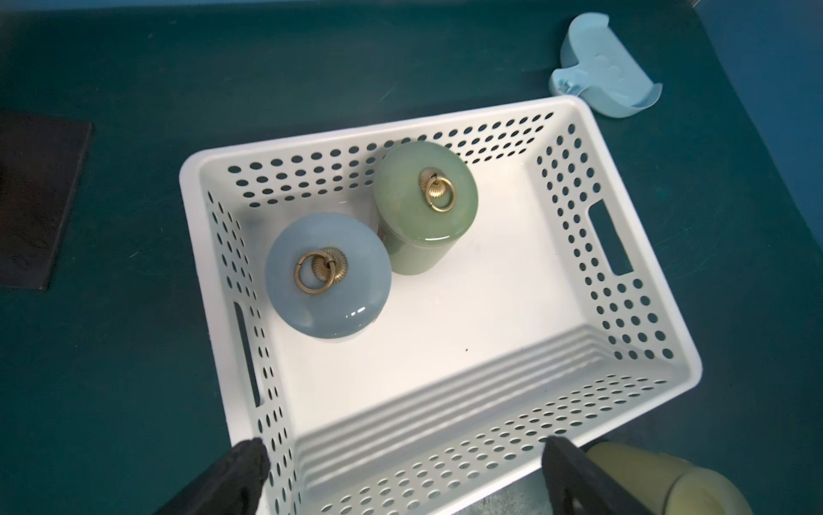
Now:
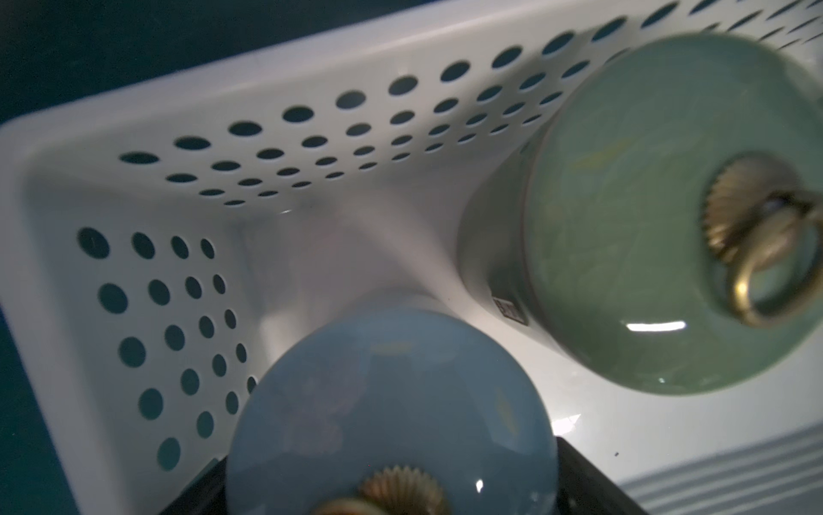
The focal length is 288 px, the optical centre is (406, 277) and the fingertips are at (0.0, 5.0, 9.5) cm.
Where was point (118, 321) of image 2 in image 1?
[216, 226]
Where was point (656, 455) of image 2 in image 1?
[486, 351]
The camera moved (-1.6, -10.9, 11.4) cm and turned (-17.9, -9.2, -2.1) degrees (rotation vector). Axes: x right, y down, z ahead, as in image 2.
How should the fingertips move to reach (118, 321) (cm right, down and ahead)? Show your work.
Match in image 1: (216, 226)
Lens distortion: small, but non-square pixels can throw off triangulation
Depth by eye ≈ 8.0 cm
Right of the camera = (x − centre x) × depth / focal length = (118 − 406) × 8.0 / 288 = -8.0 cm
Down from the camera = (y − centre y) × depth / focal length = (321 − 277) × 8.0 / 288 = 1.2 cm
Offset = (right, down, depth) − fingertips = (-8.0, 1.2, 8.0) − (0.0, 5.0, 9.5) = (-8.0, -3.8, -1.5) cm
Would closing now pinch that exact spot? no
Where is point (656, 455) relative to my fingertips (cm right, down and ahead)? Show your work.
Match in image 1: (486, 351)
Lens distortion: small
With the camera's turn undone = (486, 351) rotated by (17.9, 9.2, 2.1) degrees = (534, 265)
Parallax in y = 265 − 455 = -190 px
Pixels from centre = 265 − 277 = -12 px
Depth = (focal length × move down − pixels from centre × move ahead) / parallax = (288 × (-10.9) − (-12) × 11.4) / (-190) = (-3139.2 − (-136.8)) / (-190) = -3002.4 / (-190) = 15.8 cm
Right of the camera ≈ 13.8 cm
Down from the camera ≈ 9.1 cm
Offset = (right, down, depth) − fingertips = (13.8, 9.1, 15.8) − (0.0, 5.0, 9.5) = (13.8, 4.1, 6.3) cm
Would closing now pinch that exact spot? no
